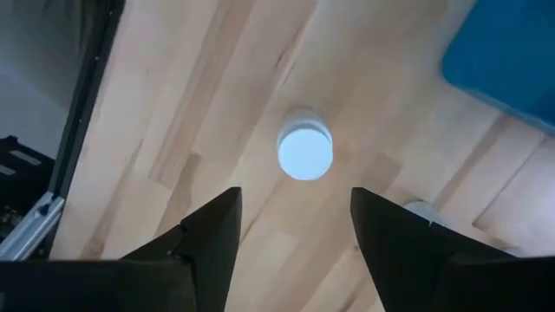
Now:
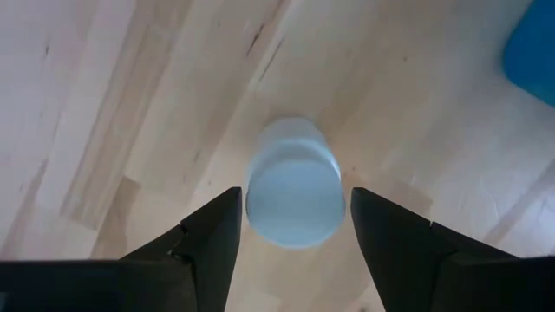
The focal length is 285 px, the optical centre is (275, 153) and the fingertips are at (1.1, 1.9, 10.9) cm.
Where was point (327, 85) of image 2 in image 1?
[326, 86]
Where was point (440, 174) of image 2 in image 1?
[405, 146]
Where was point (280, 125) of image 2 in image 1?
[295, 114]
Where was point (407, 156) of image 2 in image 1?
[382, 134]
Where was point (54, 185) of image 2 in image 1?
[145, 158]
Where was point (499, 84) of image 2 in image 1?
[441, 84]
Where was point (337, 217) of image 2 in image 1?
[329, 161]
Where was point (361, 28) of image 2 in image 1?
[348, 48]
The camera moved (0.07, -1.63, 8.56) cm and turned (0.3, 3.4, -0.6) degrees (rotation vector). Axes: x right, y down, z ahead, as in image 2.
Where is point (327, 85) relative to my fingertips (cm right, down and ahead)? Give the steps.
In image 1: (326, 86)
Lens distortion: small
Without the rotation = (326, 86) rotated by (-0.3, -3.4, 0.6) degrees = (309, 89)
Parallax in x = 309 - 327 = -18 px
Pixels from centre = 309 - 275 = 34 px
Depth = (focal length * move right - pixels from centre * move ahead) / parallax = (285 * 0.07 - 34 * 8.56) / (-18) = (19.95 - 291.04) / (-18) = -271.09 / (-18) = 15.1 cm
Right of the camera = (x - centre x) * depth / focal length = (327 - 275) * 15.1 / 285 = 2.8 cm
Down from the camera = (y - centre y) * depth / focal length = (85 - 153) * 15.1 / 285 = -3.6 cm
From the fingertips = (right, down, depth) - fingertips = (2.8, -3.6, 15.1) - (1.1, 1.9, 10.9) = (1.7, -5.5, 4.2) cm
Would the fingertips close on that exact spot? no
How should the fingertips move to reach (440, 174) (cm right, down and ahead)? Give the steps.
In image 1: (405, 146)
Lens distortion: small
Without the rotation = (405, 146) rotated by (-0.3, -3.4, 0.6) degrees = (385, 149)
Parallax in x = 385 - 440 = -55 px
Pixels from centre = 385 - 275 = 110 px
Depth = (focal length * move right - pixels from centre * move ahead) / parallax = (285 * 0.07 - 110 * 8.56) / (-55) = (19.95 - 941.6) / (-55) = -921.65 / (-55) = 16.8 cm
Right of the camera = (x - centre x) * depth / focal length = (440 - 275) * 16.8 / 285 = 9.7 cm
Down from the camera = (y - centre y) * depth / focal length = (174 - 153) * 16.8 / 285 = 1.2 cm
From the fingertips = (right, down, depth) - fingertips = (9.7, 1.2, 16.8) - (1.1, 1.9, 10.9) = (8.6, -0.7, 5.9) cm
Would the fingertips close on that exact spot? no
